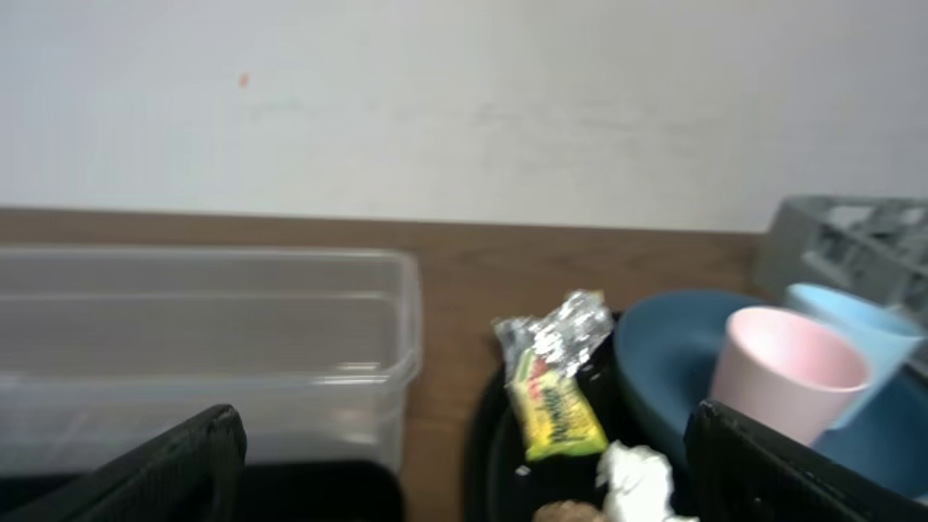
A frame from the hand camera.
My hand camera: how far up or down to the white tissue from my aim? No need to be exact. Spell it out. fourteen centimetres down
What's the sideways correction so the jaws line up with the white tissue? No need to be exact. Spell it out. nine centimetres right
Which way should the end effector shift to line up with the round black tray at <508, 492>, left or right? right
